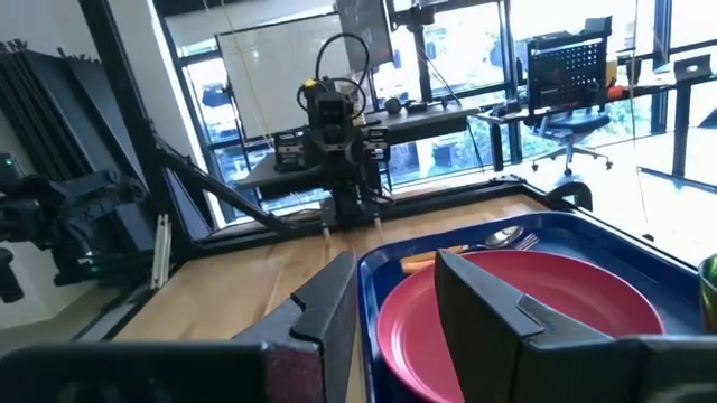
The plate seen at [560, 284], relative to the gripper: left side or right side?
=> Right
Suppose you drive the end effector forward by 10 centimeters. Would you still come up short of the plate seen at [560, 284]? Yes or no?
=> Yes
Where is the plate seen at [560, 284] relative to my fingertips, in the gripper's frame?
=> Right: 20.8 centimeters, down: 17.5 centimeters, forward: 25.4 centimeters
